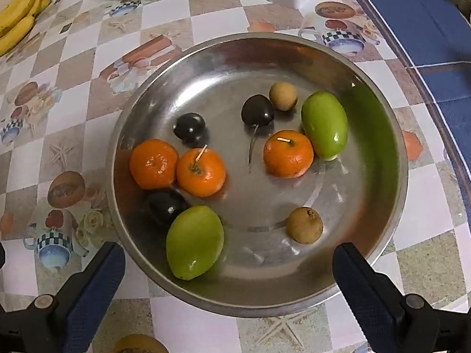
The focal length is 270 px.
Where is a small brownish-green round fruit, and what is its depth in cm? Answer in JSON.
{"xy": [305, 226], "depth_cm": 17.7}
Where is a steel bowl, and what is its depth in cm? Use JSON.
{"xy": [263, 274], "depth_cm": 18.5}
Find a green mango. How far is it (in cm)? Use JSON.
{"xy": [324, 120], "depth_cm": 18.7}
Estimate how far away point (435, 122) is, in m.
0.20
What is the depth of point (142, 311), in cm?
18.8
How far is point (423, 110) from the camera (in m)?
0.21
